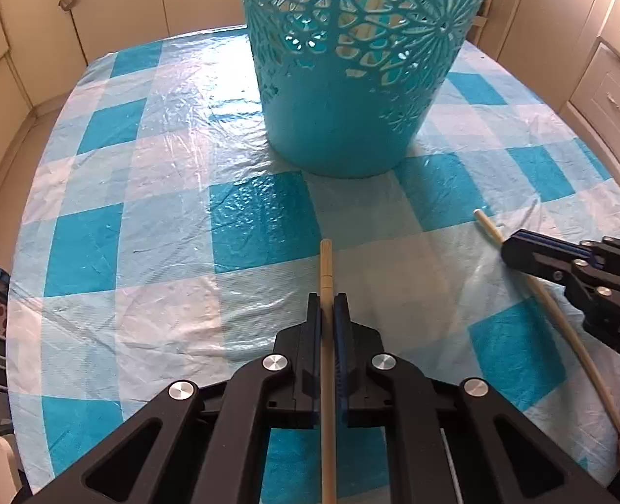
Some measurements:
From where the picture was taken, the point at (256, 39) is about 4.5 inches away.
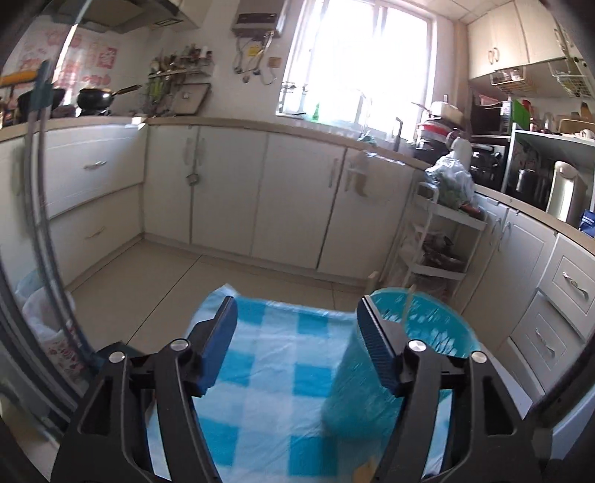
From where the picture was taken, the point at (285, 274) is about 50.8 inches away.
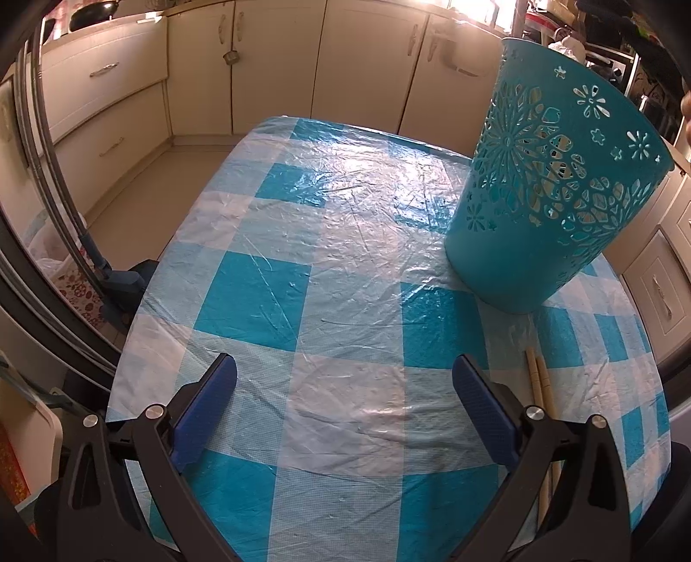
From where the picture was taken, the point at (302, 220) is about 7.3 inches away.
